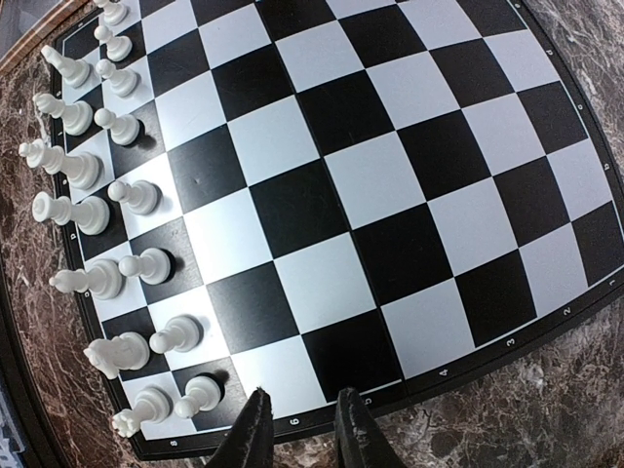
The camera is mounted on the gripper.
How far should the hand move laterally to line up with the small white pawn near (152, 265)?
Left: 2.5 in.
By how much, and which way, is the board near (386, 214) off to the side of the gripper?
Right: 1.2 in.
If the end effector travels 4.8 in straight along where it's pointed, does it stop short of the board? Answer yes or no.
No.
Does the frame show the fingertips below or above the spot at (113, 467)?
Above.
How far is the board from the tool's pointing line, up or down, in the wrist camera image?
Up: 1.6 in.
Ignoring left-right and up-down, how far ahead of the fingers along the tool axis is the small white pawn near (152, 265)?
1.9 in.
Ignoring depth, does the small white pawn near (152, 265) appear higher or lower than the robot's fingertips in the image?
Higher.
